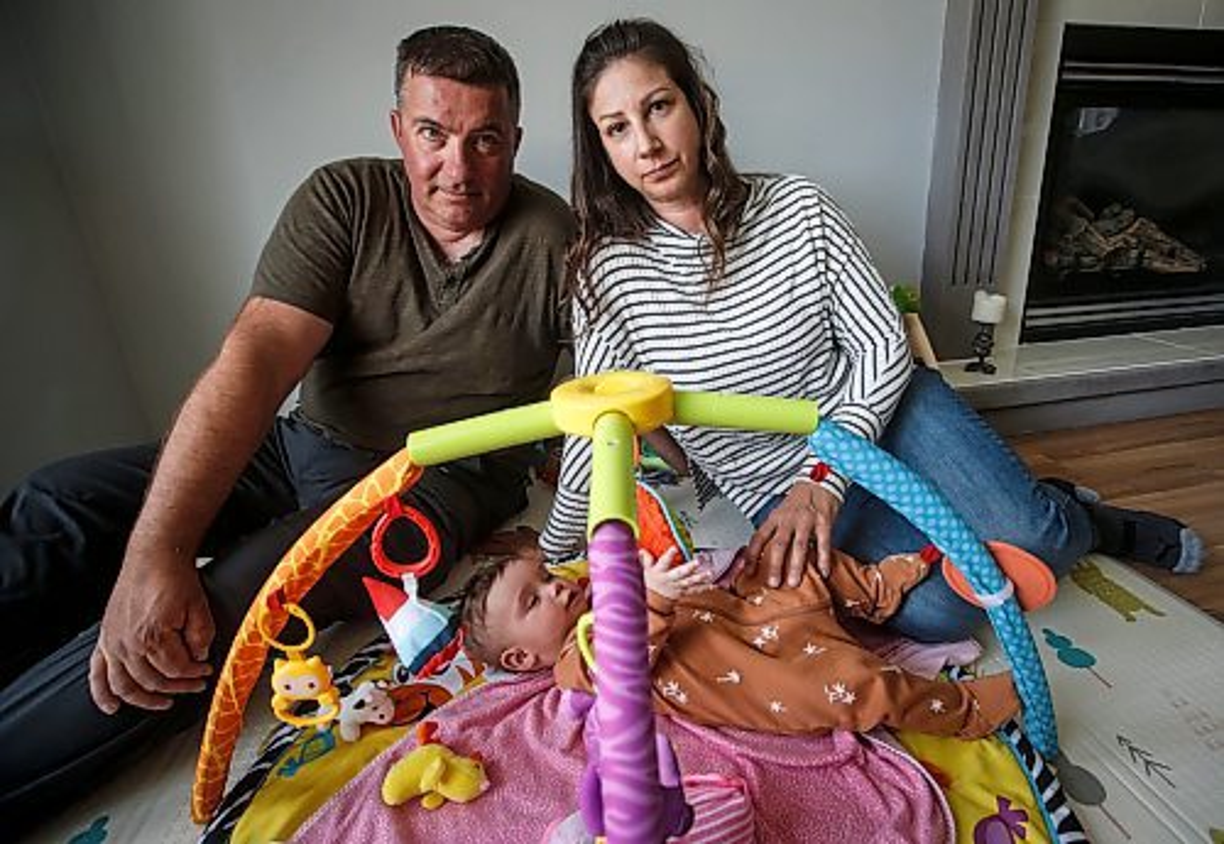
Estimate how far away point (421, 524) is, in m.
0.712
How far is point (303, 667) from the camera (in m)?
0.753
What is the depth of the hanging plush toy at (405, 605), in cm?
78.1
